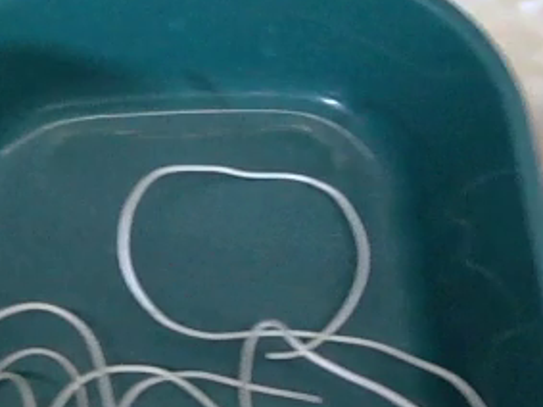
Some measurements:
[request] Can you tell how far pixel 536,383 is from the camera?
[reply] Approx. 194 millimetres.
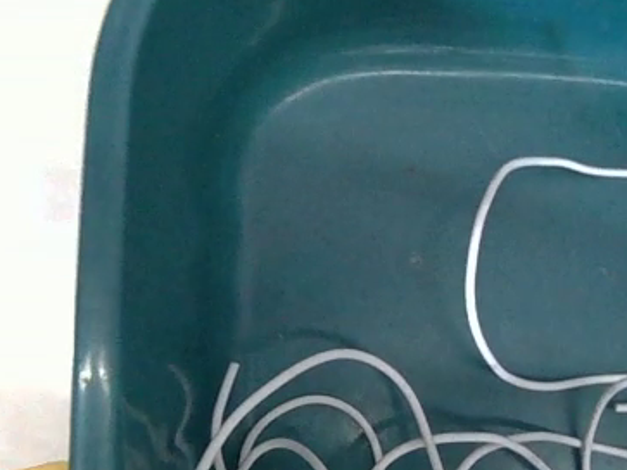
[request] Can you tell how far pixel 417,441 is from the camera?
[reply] Approx. 150 millimetres.
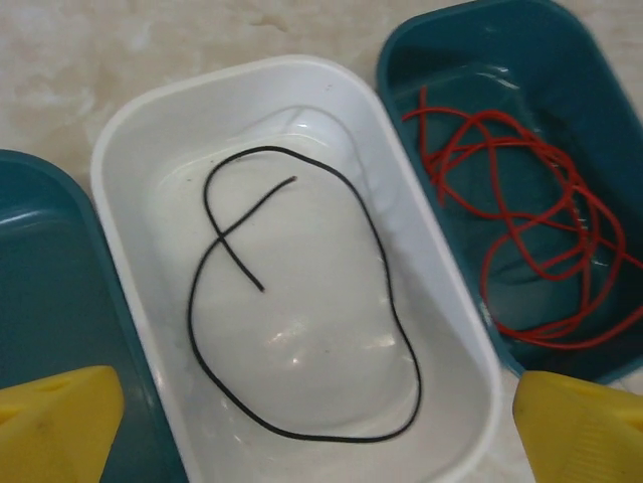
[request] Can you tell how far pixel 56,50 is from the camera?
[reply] Approx. 273 millimetres.
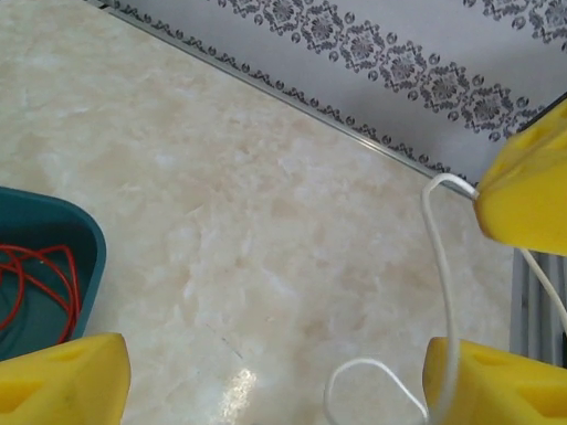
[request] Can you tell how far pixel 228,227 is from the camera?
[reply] Approx. 407 millimetres.
